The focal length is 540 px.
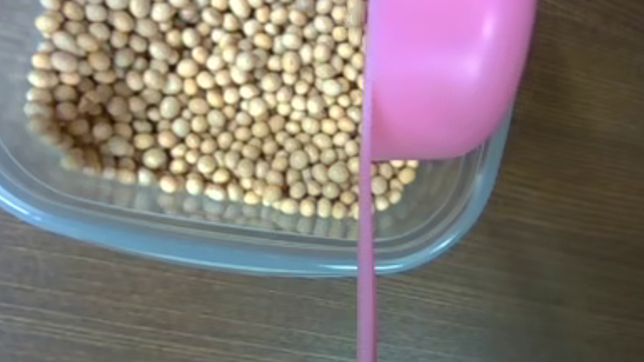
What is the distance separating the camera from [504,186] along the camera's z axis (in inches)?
10.14

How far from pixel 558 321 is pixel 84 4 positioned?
0.256m

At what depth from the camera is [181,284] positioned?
0.233 metres

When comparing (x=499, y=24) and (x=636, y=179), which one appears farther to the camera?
(x=636, y=179)

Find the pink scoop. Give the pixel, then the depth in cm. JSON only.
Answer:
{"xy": [451, 32], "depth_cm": 10.0}

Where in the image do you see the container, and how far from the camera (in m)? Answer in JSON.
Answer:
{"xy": [242, 242], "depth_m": 0.174}

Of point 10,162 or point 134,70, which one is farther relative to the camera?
point 134,70

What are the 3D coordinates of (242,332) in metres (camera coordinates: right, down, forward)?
(-0.035, 0.068, 0.241)

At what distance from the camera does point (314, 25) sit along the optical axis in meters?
0.200

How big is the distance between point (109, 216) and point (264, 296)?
0.319ft

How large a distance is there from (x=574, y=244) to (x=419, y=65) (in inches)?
8.27

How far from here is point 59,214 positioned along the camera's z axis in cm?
15.1

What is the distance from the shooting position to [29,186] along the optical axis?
15.1 cm

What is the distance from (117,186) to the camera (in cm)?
18.1

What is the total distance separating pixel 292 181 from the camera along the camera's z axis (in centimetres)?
20.1

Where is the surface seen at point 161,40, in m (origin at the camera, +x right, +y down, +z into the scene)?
(-0.054, -0.048, 0.193)

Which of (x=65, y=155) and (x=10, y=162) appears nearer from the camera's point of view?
(x=10, y=162)

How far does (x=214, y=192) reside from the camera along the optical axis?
0.198 meters
